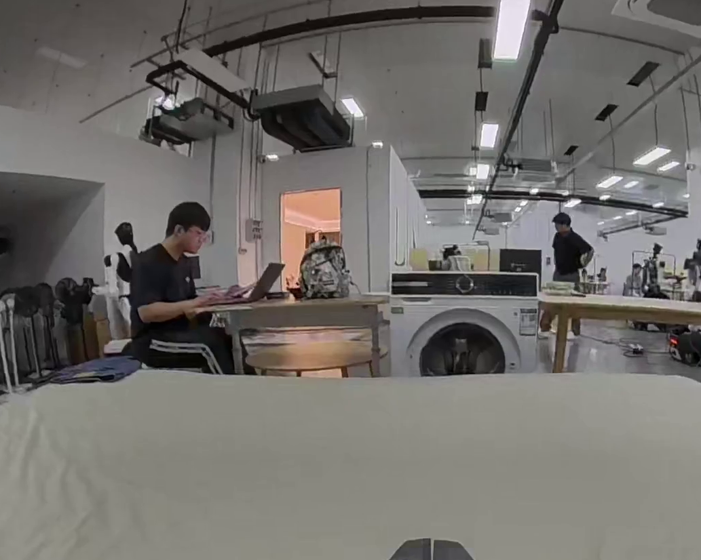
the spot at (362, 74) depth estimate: 749 centimeters
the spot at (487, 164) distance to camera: 823 centimeters
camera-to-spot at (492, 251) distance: 762 centimeters
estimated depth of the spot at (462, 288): 144 centimeters
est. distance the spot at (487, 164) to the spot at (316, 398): 851 centimeters
